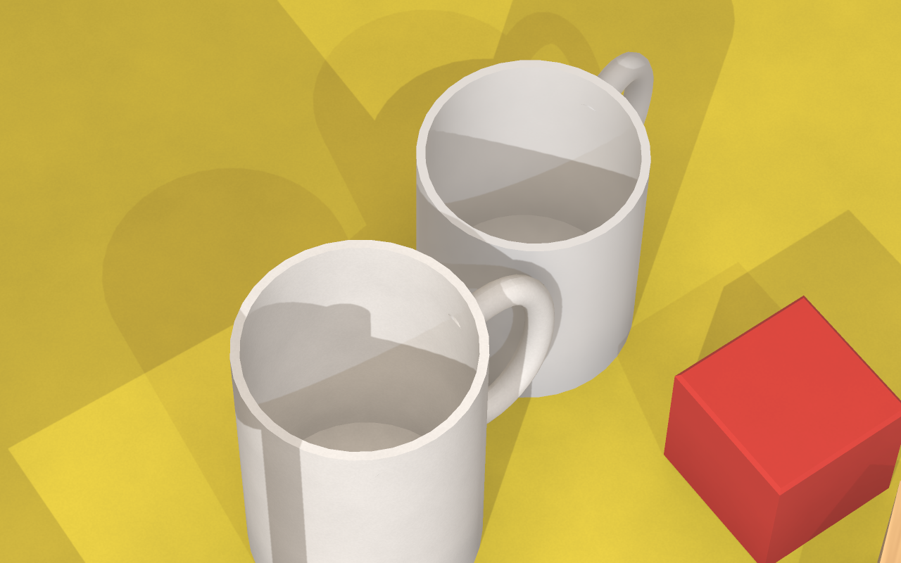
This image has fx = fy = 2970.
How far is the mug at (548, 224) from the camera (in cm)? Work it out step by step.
True span: about 7.5 cm
Opposite edges: (416, 224), (643, 224)
Span in the image = 643 - 416 = 227 px
Depth = focal length * true span / span in the image = 2970 * 7.5 / 227 = 98.1 cm
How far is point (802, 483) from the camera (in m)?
0.951
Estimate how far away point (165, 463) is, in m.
1.011
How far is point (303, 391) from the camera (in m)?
0.986
